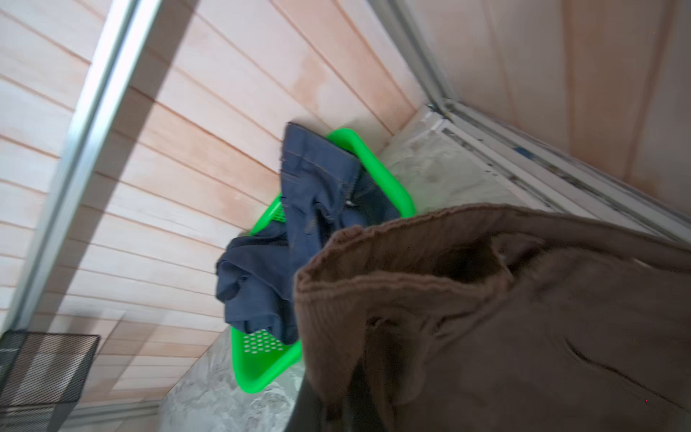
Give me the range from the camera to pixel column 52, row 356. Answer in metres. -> 0.454 m.
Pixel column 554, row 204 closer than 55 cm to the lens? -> Yes.
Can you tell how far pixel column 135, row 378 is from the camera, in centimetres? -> 70.8 cm.
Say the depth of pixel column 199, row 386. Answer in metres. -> 0.639 m.
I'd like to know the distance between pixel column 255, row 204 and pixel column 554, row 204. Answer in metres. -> 0.443 m.
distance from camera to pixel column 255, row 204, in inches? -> 18.6 in.
